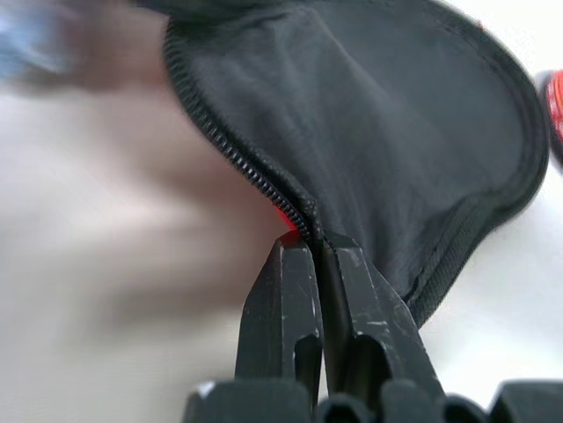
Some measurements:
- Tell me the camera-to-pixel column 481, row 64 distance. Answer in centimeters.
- I'd estimate 24.2 cm.
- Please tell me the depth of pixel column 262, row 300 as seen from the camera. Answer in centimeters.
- Close to 6.8 cm.
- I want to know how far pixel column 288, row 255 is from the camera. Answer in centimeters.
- I'd estimate 7.5 cm.
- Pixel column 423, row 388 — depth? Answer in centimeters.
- Roughly 5.5 cm.
